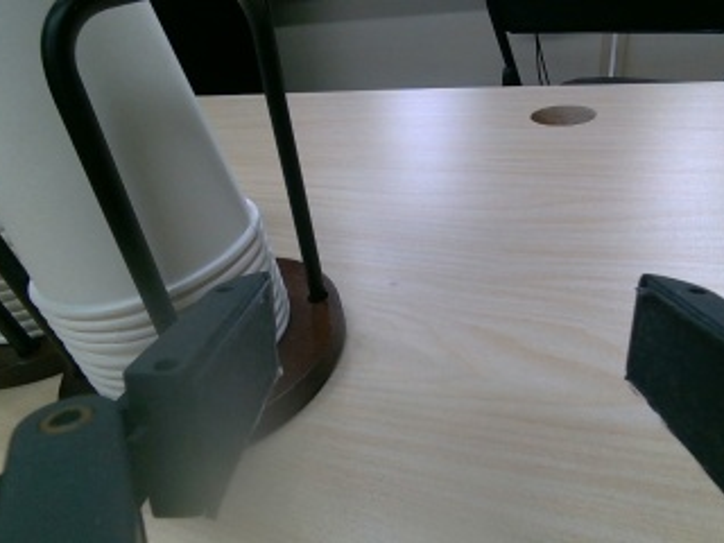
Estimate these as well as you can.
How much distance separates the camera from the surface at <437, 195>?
It's about 0.292 meters away.
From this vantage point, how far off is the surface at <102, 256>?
0.142 meters or so.
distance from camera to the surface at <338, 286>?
The depth is 0.232 meters.
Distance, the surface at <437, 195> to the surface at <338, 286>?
Roughly 0.097 meters in a straight line.
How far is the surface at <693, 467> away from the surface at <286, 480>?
Looks like 0.118 meters.
